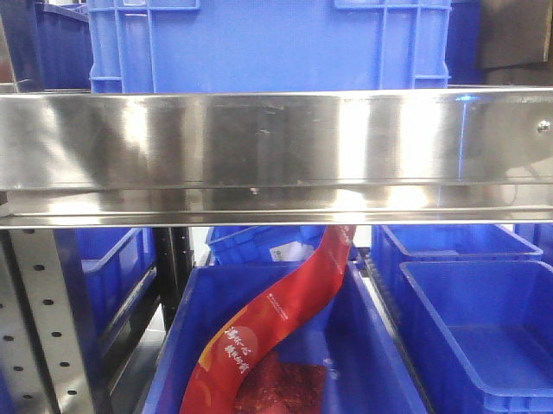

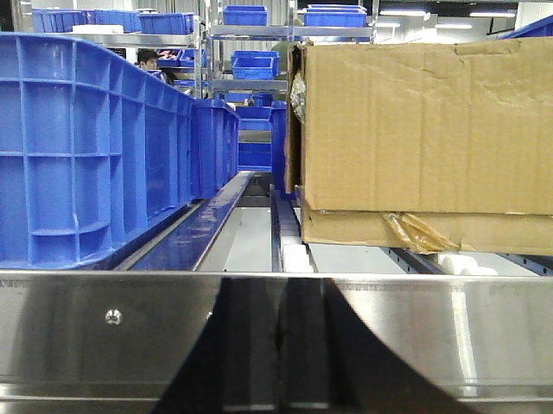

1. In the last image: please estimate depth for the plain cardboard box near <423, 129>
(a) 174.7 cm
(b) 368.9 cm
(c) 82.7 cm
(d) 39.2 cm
d
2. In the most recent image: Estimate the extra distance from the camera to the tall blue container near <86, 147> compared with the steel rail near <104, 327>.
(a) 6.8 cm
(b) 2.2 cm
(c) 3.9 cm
a
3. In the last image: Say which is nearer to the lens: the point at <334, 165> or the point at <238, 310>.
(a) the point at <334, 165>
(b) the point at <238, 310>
b
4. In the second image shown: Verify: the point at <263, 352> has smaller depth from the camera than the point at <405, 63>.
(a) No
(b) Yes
b
